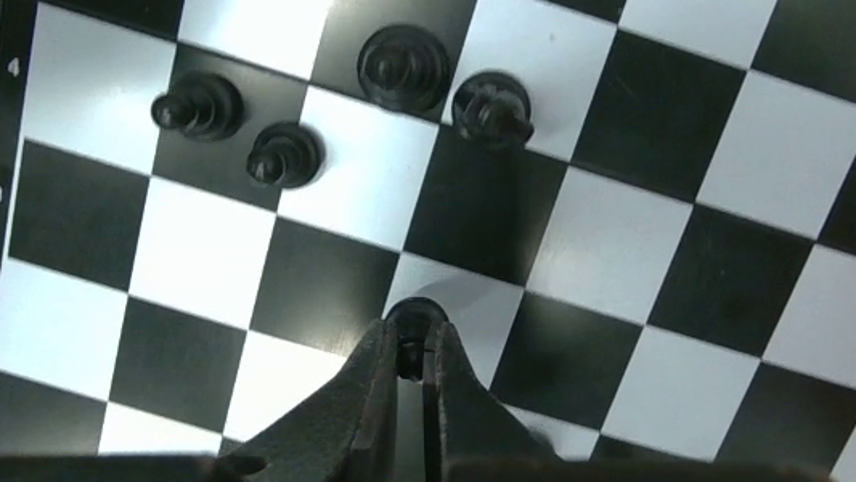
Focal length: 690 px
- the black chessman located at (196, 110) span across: 0.015m
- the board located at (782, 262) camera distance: 0.166m
